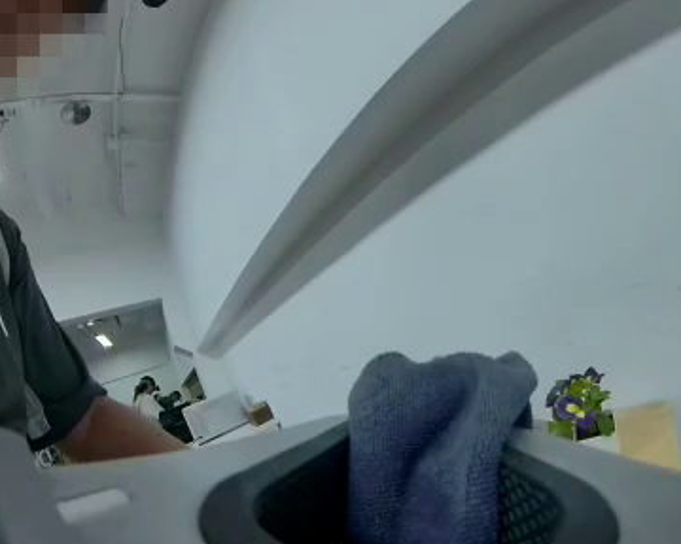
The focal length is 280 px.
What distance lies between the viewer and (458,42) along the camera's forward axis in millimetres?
390

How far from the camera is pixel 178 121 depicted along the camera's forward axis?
1.986 meters

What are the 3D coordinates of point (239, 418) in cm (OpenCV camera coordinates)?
(-78.6, 106.2, 201.2)

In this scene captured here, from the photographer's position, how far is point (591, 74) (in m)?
0.303

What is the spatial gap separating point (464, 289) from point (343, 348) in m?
0.542

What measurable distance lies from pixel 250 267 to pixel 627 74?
124.4 centimetres

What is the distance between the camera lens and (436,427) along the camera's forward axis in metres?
0.080

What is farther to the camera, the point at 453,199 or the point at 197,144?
the point at 197,144

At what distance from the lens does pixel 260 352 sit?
168.9 centimetres

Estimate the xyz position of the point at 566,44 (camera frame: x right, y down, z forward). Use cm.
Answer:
(36.5, -41.6, 32.0)

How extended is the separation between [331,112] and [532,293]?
568 mm

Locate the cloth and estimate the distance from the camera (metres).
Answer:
(426, 463), 0.078 metres

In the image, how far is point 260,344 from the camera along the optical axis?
1651 mm

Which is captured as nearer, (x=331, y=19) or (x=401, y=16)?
(x=401, y=16)

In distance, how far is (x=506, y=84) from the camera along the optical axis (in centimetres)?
42.5

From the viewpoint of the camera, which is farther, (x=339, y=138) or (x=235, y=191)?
(x=235, y=191)

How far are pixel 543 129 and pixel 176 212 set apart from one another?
253.7 centimetres

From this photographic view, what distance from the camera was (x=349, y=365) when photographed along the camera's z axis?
989 millimetres
